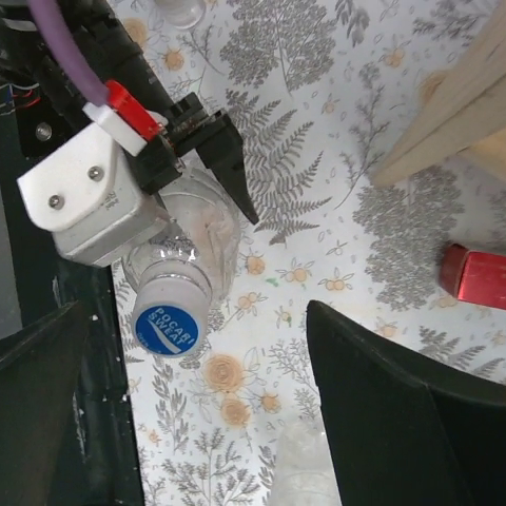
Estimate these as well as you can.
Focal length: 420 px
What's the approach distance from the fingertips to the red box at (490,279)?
10.8 cm
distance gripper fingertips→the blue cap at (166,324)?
1.5 cm
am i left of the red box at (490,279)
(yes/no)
Yes
